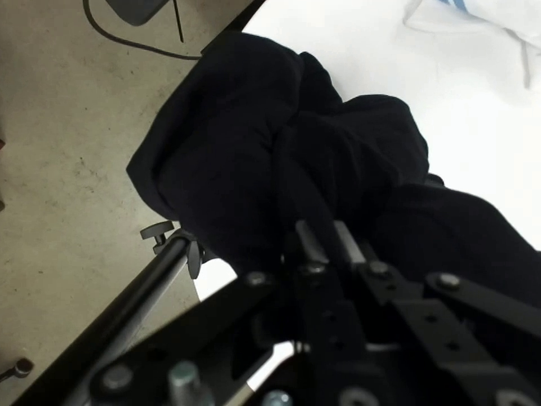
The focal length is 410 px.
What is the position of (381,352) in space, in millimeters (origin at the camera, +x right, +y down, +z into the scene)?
(26, 35, 98)

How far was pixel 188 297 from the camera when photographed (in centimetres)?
154.7

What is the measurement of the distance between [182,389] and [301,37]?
1.939 ft

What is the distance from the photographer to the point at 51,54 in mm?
1390

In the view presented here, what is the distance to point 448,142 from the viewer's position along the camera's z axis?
61.9 centimetres

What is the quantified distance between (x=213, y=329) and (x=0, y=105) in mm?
1695

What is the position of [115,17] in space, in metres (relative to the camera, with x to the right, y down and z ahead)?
(-0.517, -0.622, 1.353)

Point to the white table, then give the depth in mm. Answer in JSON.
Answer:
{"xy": [508, 149], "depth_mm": 615}

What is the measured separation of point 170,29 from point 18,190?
2.714 feet

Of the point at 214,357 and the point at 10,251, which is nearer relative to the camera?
the point at 214,357

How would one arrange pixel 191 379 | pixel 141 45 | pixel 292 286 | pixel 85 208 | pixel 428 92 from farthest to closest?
pixel 85 208
pixel 141 45
pixel 428 92
pixel 292 286
pixel 191 379

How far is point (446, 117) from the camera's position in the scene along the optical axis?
0.613m

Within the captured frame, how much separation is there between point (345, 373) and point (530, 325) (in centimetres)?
5.7

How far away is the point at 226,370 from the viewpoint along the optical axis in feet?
0.351

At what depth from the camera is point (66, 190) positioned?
1484 mm

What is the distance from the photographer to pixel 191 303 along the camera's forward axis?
1.550 metres

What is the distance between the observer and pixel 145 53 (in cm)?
136.2

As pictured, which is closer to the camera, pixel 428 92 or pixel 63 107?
pixel 428 92
